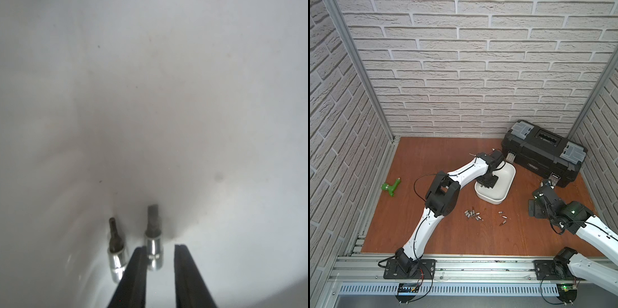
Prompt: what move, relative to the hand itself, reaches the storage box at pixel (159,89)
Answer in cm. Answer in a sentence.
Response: Shift 0.2 centimetres to the left, 6.9 centimetres up and 2.8 centimetres forward.

